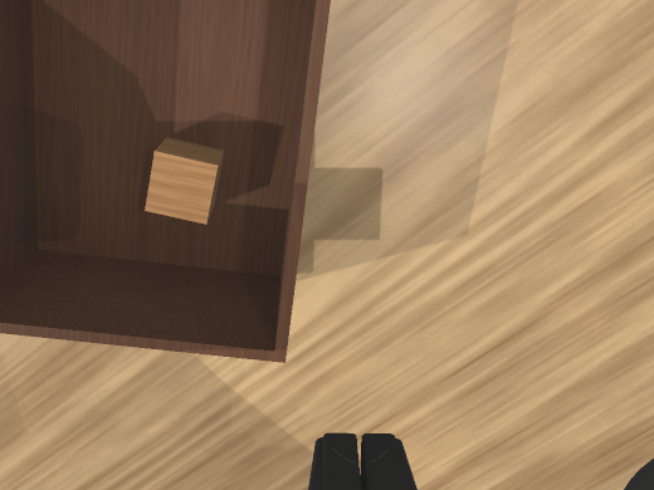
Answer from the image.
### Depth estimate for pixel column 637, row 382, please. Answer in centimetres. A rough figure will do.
Somewhere near 34 cm.

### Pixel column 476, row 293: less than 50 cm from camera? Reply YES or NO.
YES

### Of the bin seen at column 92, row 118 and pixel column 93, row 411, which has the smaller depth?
The bin seen at column 92, row 118, I think.

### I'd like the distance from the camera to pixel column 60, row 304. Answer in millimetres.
Around 262 mm.

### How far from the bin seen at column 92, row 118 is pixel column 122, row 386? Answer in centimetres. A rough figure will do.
Roughly 13 cm in a straight line.

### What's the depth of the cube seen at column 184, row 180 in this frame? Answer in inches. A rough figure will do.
It's 11 in away.

